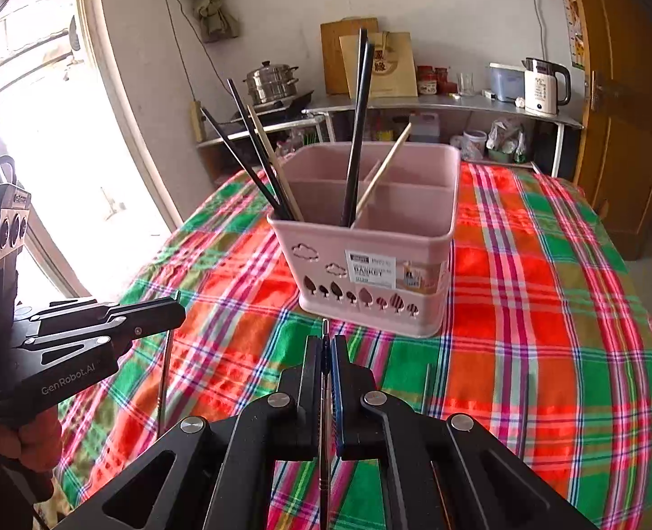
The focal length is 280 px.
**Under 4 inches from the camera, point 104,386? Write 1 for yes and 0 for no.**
0

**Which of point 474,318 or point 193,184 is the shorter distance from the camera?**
point 474,318

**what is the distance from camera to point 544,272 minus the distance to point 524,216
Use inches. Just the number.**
-3.2

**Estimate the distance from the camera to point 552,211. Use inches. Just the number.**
12.7

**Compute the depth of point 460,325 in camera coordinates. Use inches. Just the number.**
9.1

